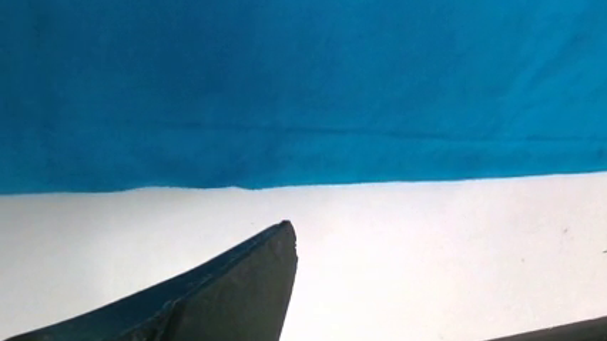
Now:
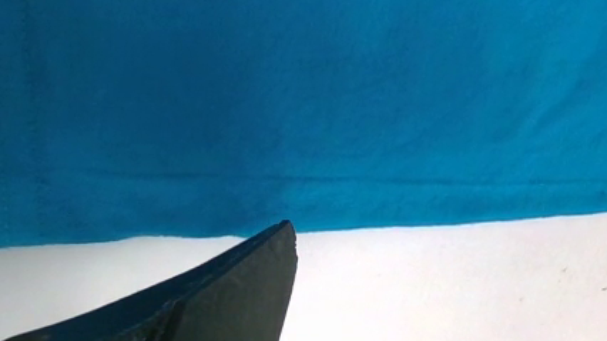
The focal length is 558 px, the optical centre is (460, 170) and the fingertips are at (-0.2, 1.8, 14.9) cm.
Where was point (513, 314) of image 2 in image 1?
[516, 276]
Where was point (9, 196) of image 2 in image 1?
[18, 141]
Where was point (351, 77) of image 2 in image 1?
[347, 28]
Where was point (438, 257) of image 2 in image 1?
[439, 214]
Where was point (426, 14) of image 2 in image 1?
out of view
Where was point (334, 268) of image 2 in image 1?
[338, 223]
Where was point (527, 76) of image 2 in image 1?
[522, 29]
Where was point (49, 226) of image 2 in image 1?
[57, 173]
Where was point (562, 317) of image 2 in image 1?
[564, 280]
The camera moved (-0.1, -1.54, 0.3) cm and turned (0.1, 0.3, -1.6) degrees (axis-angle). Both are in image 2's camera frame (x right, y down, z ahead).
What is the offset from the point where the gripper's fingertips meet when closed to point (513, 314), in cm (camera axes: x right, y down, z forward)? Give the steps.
Same point in image 1: (516, 276)
Lens distortion: small
Corrected for the turn = (516, 276) rotated by (-0.1, -0.3, 1.6) degrees = (510, 278)
Parallax in y = 278 - 314 = -36 px
Pixels from centre = 278 - 170 = 108 px
Depth = (focal length * move down - pixels from centre * move ahead) / parallax = (558 * (-1.54) - 108 * 0.3) / (-36) = (-859.32 - 32.4) / (-36) = -891.72 / (-36) = 24.8 cm
Right of the camera = (x - centre x) * depth / focal length = (513 - 460) * 24.8 / 558 = 2.4 cm
Down from the camera = (y - centre y) * depth / focal length = (314 - 170) * 24.8 / 558 = 6.4 cm
Offset = (right, down, depth) - fingertips = (2.4, 6.4, 24.8) - (-0.2, 1.8, 14.9) = (2.6, 4.6, 9.9) cm
Between the fingers? no
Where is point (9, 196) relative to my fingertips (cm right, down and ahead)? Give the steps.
Same point in image 1: (18, 141)
Lens distortion: small
Corrected for the turn = (18, 141) rotated by (-0.1, -0.3, 1.6) degrees = (14, 129)
Parallax in y = 129 - 196 = -67 px
Pixels from centre = 129 - 170 = -41 px
Depth = (focal length * move down - pixels from centre * move ahead) / parallax = (558 * (-1.54) - (-41) * 0.3) / (-67) = (-859.32 - (-12.3)) / (-67) = -847.02 / (-67) = 12.6 cm
Right of the camera = (x - centre x) * depth / focal length = (9 - 460) * 12.6 / 558 = -10.2 cm
Down from the camera = (y - centre y) * depth / focal length = (196 - 170) * 12.6 / 558 = 0.6 cm
Offset = (right, down, depth) - fingertips = (-10.2, 0.6, 12.6) - (-0.2, 1.8, 14.9) = (-10.0, -1.2, -2.3) cm
Between the fingers? no
